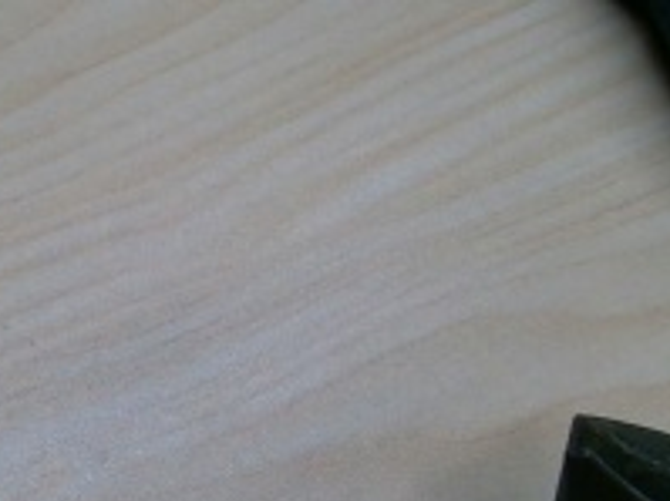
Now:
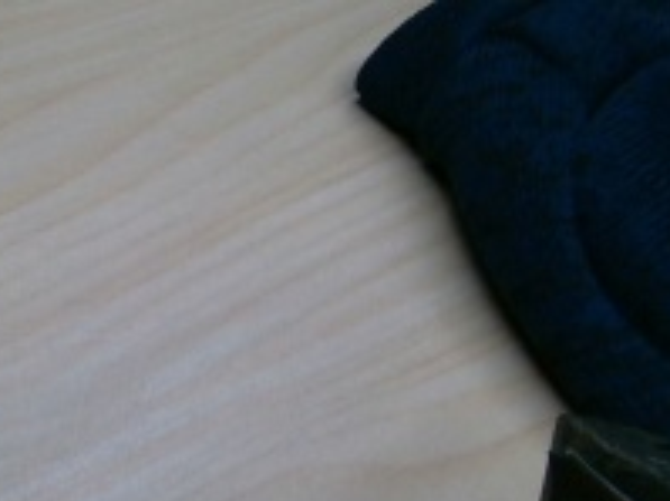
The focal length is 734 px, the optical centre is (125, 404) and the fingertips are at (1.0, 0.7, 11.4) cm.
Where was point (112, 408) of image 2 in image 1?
[256, 250]
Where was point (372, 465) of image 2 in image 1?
[564, 315]
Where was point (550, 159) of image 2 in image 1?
out of view
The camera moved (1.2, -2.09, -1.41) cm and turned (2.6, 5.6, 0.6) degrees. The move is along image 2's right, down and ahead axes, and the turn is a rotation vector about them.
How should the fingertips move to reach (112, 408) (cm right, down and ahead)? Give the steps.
In image 1: (256, 250)
Lens distortion: small
Without the rotation = (256, 250) rotated by (-2.6, -5.6, -0.6) degrees = (181, 285)
Shift in y = 285 − 408 = -123 px
Pixels from centre = 285 − 404 = -119 px
Depth = (focal length × move down − pixels from centre × move ahead) / shift = (734 × (-2.09) − (-119) × (-1.41)) / (-123) = (-1534.06 − 167.79) / (-123) = -1701.85 / (-123) = 13.8 cm
Right of the camera = (x − centre x) × depth / focal length = (112 − 125) × 13.8 / 734 = -0.2 cm
Down from the camera = (y − centre y) × depth / focal length = (408 − 404) × 13.8 / 734 = 0.1 cm
From the fingertips = (right, down, depth) − fingertips = (-0.2, 0.1, 13.8) − (1.0, 0.7, 11.4) = (-1.2, -0.6, 2.4) cm
Is that point where the fingertips would close? no
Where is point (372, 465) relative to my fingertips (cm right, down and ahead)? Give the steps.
In image 1: (564, 315)
Lens distortion: small
Without the rotation = (564, 315) rotated by (-2.6, -5.6, -0.6) degrees = (469, 348)
Shift in y = 348 − 465 = -117 px
Pixels from centre = 348 − 404 = -56 px
Depth = (focal length × move down − pixels from centre × move ahead) / shift = (734 × (-2.09) − (-56) × (-1.41)) / (-117) = (-1534.06 − 78.96) / (-117) = -1613.02 / (-117) = 13.8 cm
Right of the camera = (x − centre x) × depth / focal length = (372 − 125) × 13.8 / 734 = 4.6 cm
Down from the camera = (y − centre y) × depth / focal length = (465 − 404) × 13.8 / 734 = 1.1 cm
From the fingertips = (right, down, depth) − fingertips = (4.6, 1.1, 13.8) − (1.0, 0.7, 11.4) = (3.6, 0.4, 2.4) cm
Is that point where the fingertips would close? no
